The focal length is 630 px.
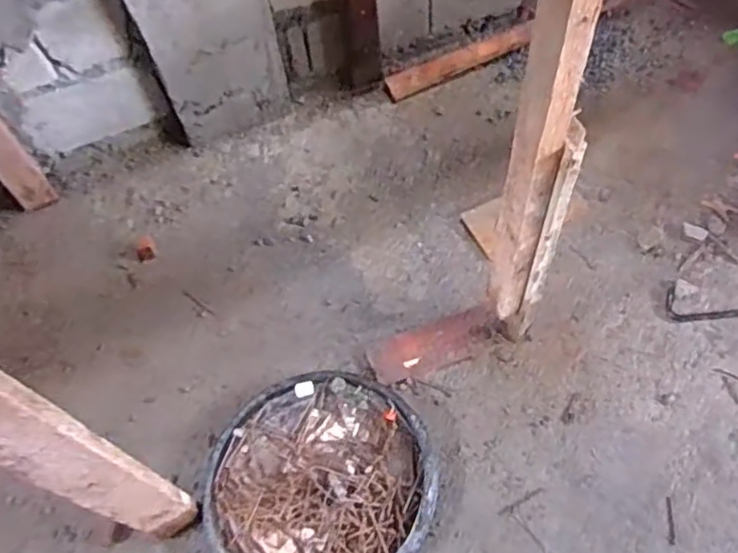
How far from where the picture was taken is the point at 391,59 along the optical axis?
210.8 cm

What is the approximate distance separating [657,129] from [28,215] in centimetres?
188.9

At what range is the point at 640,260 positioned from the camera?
1662 mm

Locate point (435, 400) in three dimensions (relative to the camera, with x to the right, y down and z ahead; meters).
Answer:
(0.168, 0.301, 1.520)

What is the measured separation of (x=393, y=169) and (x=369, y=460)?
0.891m

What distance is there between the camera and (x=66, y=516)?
1464 mm

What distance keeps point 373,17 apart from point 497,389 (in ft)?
3.911

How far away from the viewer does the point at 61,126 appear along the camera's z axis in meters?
1.857

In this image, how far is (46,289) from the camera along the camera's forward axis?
5.884 feet

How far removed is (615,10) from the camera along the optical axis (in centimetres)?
222.9

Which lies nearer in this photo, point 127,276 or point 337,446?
point 337,446

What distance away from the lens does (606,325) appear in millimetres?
1573

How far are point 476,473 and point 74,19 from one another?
1.456 meters

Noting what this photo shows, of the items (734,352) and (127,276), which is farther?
(127,276)

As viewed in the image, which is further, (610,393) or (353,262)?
(353,262)

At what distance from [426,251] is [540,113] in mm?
863

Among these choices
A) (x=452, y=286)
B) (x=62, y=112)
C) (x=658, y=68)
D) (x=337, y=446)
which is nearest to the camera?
(x=337, y=446)

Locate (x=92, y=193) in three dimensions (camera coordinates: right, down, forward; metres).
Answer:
(-0.763, -0.234, 1.941)

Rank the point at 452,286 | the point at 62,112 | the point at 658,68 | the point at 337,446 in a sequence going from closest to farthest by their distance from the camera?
the point at 337,446, the point at 452,286, the point at 62,112, the point at 658,68

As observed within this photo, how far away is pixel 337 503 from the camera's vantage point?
1.378m

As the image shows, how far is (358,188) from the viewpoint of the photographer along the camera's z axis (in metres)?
1.887

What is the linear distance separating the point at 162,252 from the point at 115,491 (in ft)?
2.691

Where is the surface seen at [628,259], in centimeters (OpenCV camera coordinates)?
(72.6, -4.8, 166.7)
